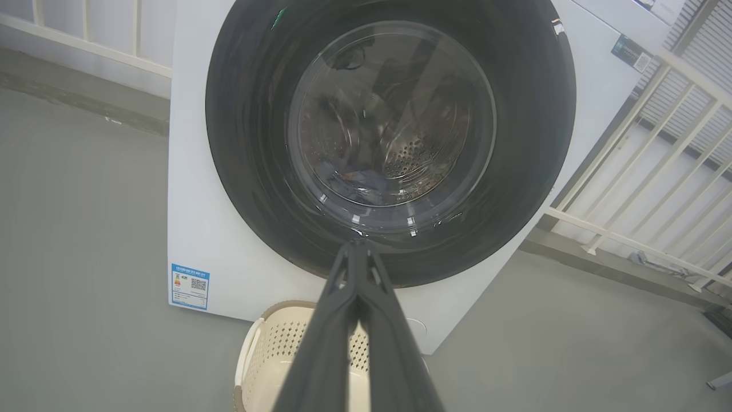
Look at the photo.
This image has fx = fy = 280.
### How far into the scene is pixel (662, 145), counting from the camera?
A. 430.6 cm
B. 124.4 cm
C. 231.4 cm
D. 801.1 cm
B.

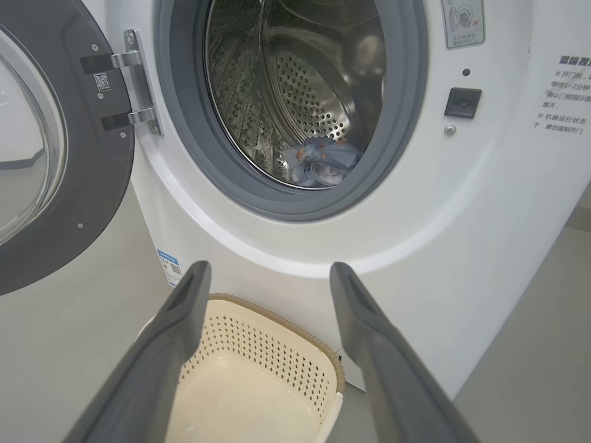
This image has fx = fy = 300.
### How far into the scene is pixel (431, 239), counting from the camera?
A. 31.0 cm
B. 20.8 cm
A.

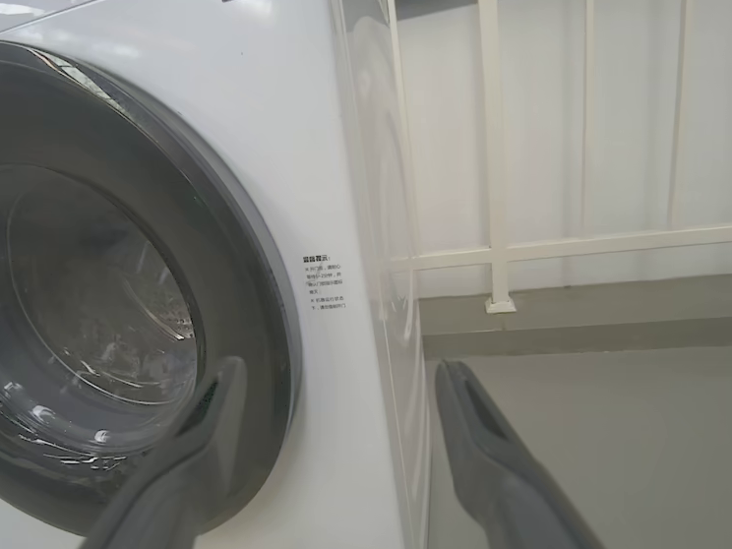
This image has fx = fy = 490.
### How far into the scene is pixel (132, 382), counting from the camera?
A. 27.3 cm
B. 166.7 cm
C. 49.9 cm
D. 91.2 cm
C.

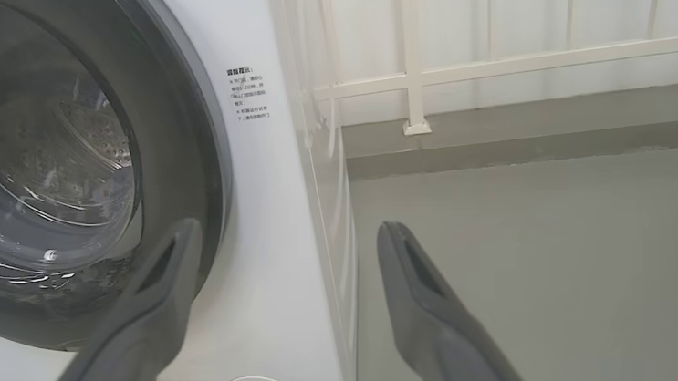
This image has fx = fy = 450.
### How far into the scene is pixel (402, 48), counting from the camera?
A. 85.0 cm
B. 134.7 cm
B.

